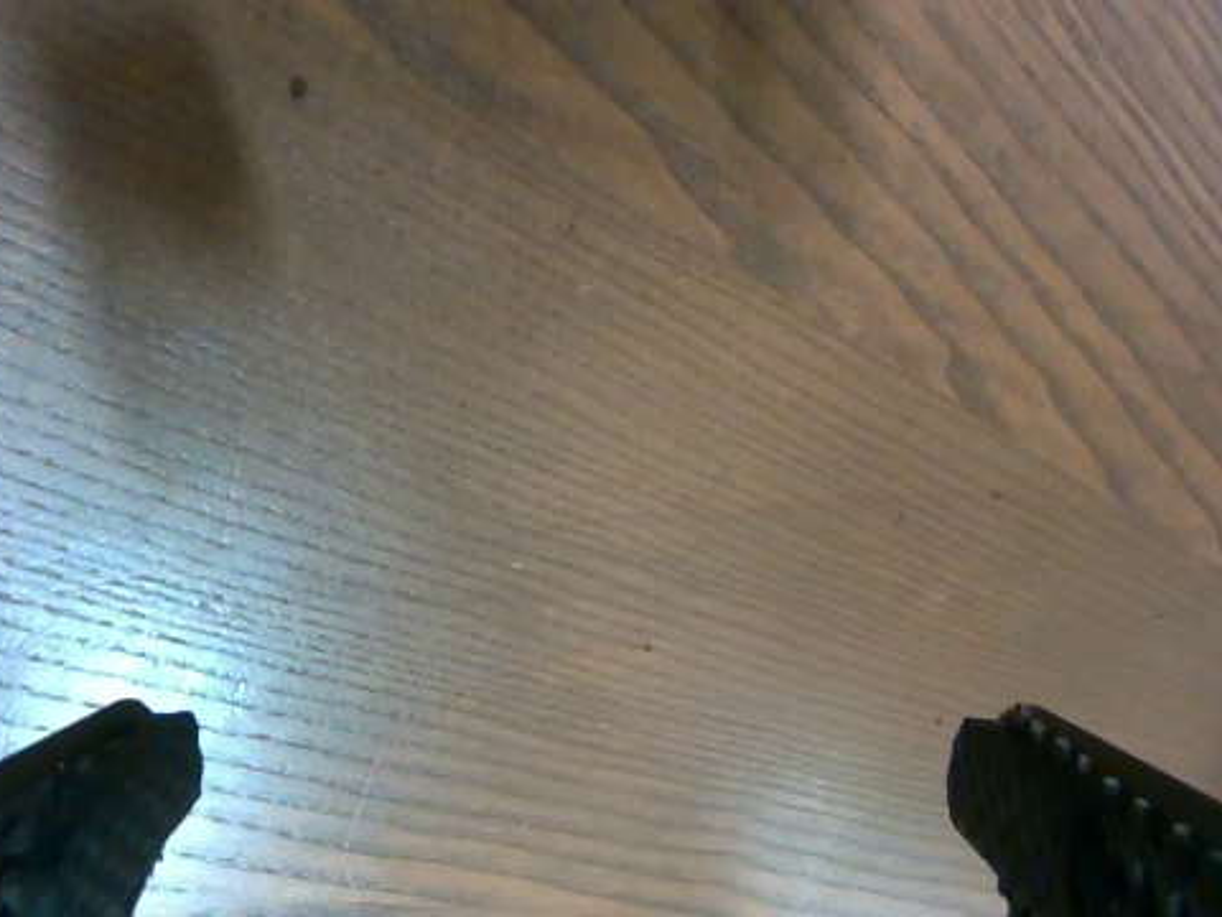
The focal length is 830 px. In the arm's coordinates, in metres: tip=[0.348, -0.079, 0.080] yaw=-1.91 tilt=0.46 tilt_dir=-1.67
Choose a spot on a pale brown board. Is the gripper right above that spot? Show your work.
Pale brown board: at (599, 403)
Where the gripper would land: (387, 485)
Offset right in the image ≈ 0.048 m
Offset up in the image ≈ 0.013 m
Image right, in the arm's axes = (cos(yaw), sin(yaw)) = (cos(-1.91), sin(-1.91)) = (-0.333, -0.943)
Image up, in the arm's axes = (-sin(yaw), cos(yaw)) = (0.943, -0.333)
Move = offset right * image right + offset up * image up = 0.048 * (-0.333, -0.943) + 0.013 * (0.943, -0.333) = (-0.004, -0.050) m
Goal = tip + move = (0.348, -0.079) + (-0.004, -0.050) = (0.344, -0.129) m
Length of the move = sqrt((-0.004)^2 + (-0.050)^2) = 0.050 m
Lined up (within 0.02 m)? 0.050 >= 0.02, so no
